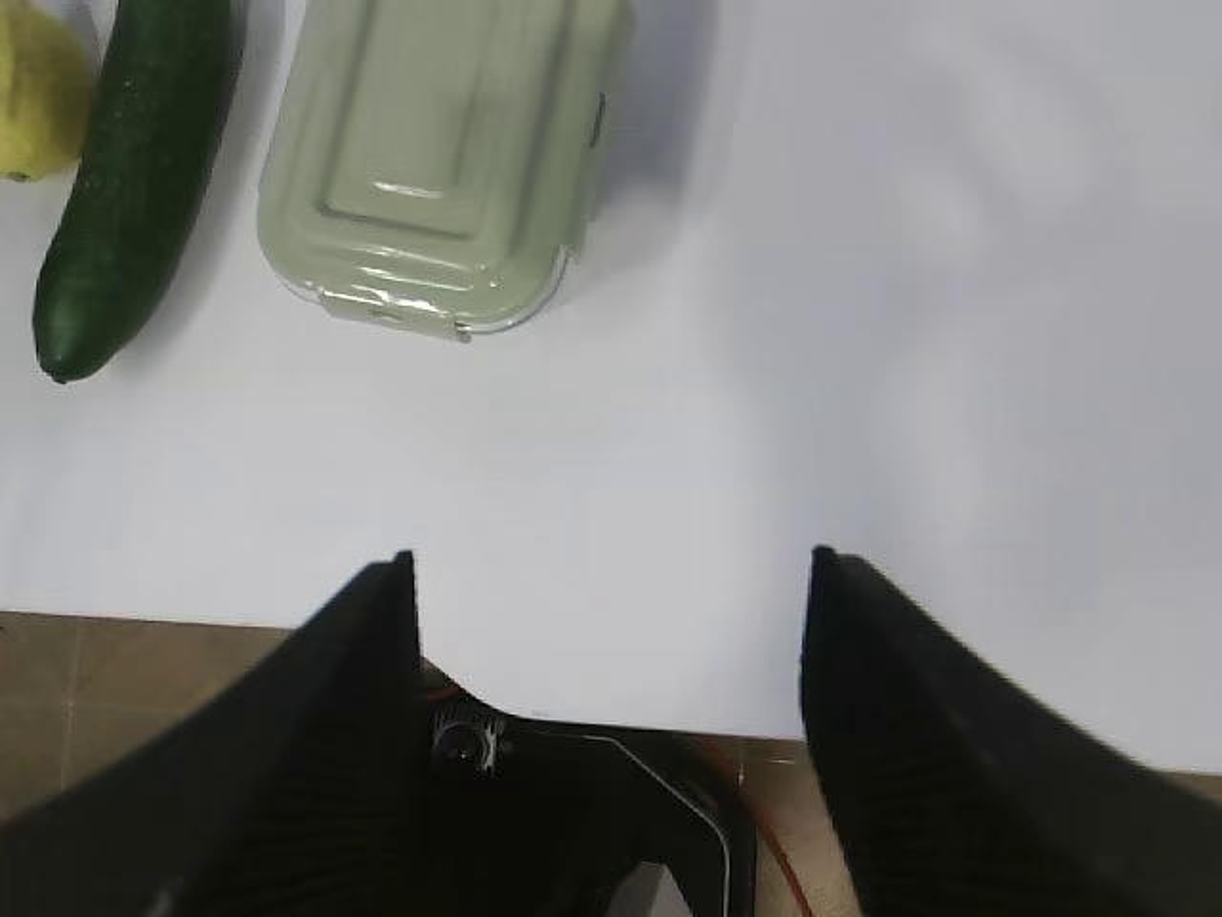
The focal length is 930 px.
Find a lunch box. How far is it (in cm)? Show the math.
Position in the image: (449, 161)
Endpoints: (279, 112), (592, 182)
Size in the image = sqrt((592 - 279)**2 + (182 - 112)**2) = 321 px
True size ~ 10.2 cm
Depth = focal length * true size / size in the image = 930 * 10.2 / 321 = 29.6 cm
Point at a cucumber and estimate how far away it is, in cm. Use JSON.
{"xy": [134, 182], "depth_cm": 33.1}
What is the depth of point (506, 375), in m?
0.338
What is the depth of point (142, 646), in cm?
122.3
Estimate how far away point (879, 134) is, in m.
0.328
